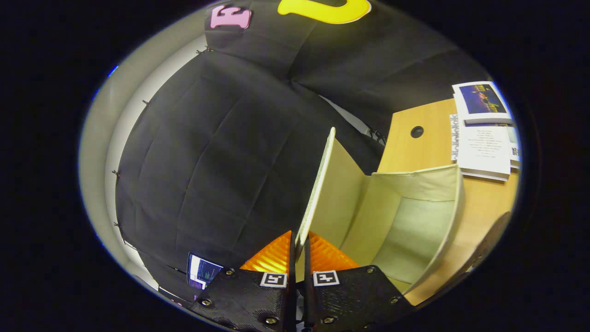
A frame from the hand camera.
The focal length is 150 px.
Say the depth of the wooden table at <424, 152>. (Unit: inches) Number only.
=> 14.2
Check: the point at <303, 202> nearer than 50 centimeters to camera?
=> nope
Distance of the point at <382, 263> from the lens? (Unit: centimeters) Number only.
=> 29.4
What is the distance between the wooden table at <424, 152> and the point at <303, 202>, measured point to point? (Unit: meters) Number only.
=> 0.672
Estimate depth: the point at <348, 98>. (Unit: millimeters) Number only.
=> 713
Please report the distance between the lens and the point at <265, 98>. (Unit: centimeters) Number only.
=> 72.8
